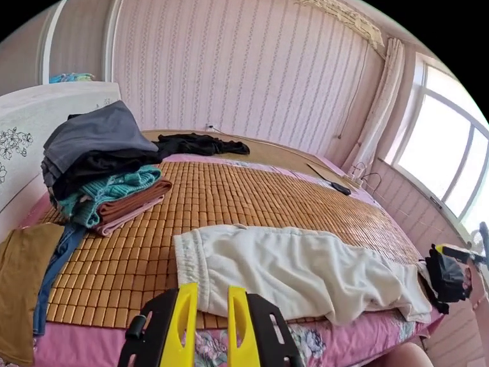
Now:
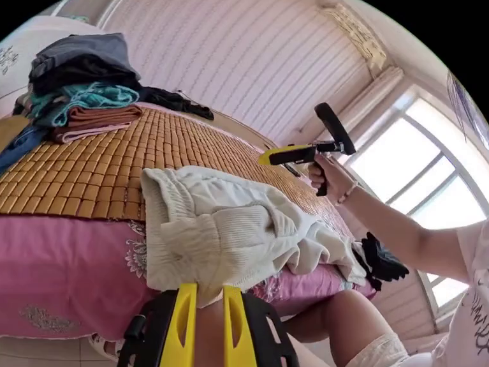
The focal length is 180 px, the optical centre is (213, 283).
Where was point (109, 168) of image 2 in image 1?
[148, 266]
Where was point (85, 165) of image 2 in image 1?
[127, 265]
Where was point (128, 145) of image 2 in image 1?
[164, 228]
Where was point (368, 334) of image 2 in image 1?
out of view
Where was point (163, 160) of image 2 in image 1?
hidden
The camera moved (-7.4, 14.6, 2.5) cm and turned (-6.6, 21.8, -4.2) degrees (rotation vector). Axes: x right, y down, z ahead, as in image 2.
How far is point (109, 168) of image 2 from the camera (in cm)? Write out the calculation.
Match in image 1: (148, 266)
Lens distortion: too large to triangulate
Depth by eye ≈ 30.4 cm
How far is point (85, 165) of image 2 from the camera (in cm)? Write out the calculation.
Match in image 1: (127, 265)
Lens distortion: too large to triangulate
Depth by eye ≈ 27.8 cm
